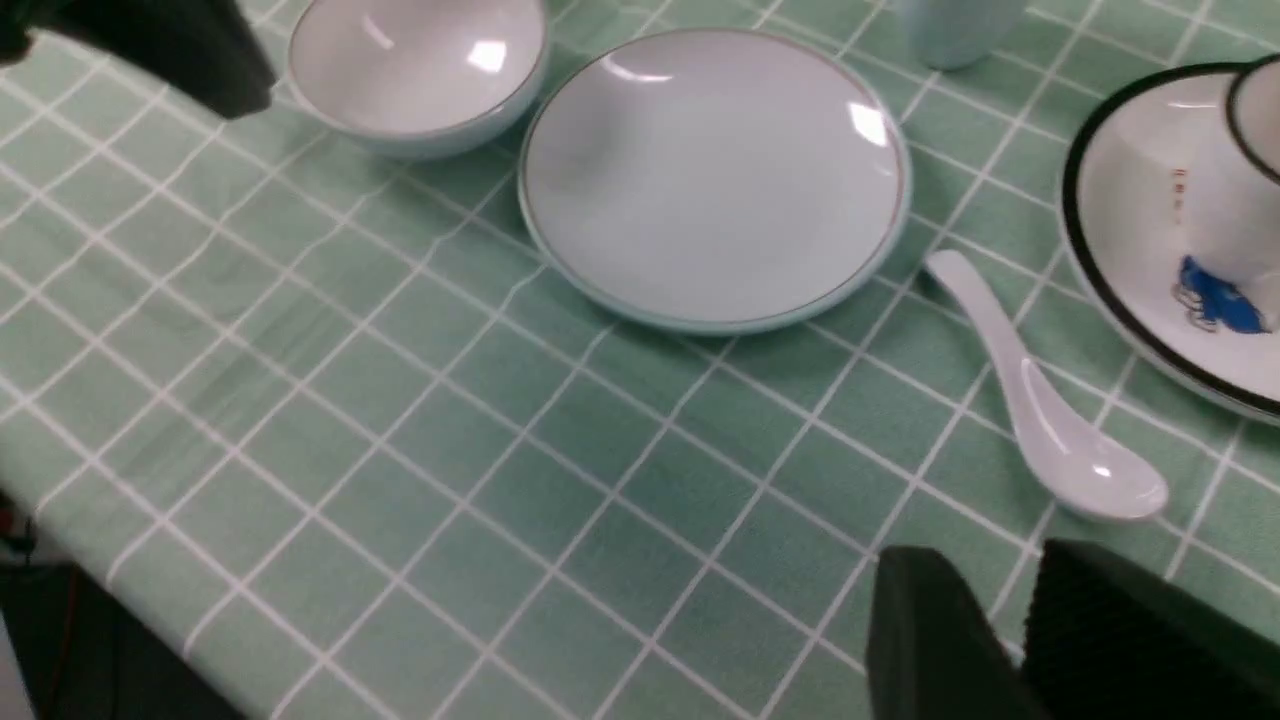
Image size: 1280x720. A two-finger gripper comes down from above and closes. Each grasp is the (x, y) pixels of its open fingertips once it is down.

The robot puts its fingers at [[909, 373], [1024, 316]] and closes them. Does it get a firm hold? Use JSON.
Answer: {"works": false, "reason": "off_balance"}

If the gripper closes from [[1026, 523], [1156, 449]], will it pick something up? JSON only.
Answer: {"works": true}

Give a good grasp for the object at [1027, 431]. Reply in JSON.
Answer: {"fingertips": [[1011, 497], [1129, 426]]}

